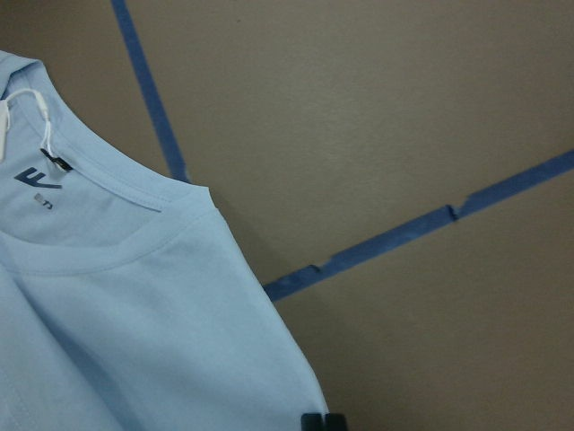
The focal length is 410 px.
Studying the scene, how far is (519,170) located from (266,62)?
16.7cm

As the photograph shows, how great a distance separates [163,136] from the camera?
0.258 metres

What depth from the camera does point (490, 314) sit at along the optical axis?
19.8 centimetres

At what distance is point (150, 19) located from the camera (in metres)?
0.300

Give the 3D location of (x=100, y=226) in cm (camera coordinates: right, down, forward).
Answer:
(-10.6, 0.7, 23.4)

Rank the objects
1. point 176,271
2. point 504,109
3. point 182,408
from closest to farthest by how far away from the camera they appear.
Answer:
point 182,408 < point 176,271 < point 504,109

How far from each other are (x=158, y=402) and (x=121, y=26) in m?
0.254

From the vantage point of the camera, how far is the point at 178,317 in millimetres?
209

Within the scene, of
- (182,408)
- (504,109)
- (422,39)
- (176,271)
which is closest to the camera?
(182,408)

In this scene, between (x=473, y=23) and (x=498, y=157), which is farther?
(x=473, y=23)

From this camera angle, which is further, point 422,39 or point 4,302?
point 422,39

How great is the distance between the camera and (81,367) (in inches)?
8.31

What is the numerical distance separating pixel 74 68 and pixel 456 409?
309 millimetres

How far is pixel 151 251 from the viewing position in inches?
8.80

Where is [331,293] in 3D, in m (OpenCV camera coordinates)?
(0.022, 0.040, 0.209)

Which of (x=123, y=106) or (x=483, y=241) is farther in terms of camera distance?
(x=123, y=106)

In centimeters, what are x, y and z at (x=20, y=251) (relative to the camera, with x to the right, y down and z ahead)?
(-15.2, 2.1, 23.4)

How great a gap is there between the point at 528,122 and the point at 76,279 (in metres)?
0.268

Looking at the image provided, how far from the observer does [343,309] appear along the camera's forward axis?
0.674 feet

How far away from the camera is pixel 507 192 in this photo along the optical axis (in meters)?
0.222

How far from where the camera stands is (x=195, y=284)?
0.214 metres

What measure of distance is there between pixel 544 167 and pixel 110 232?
0.242 meters

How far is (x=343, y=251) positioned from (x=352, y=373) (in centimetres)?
6.0
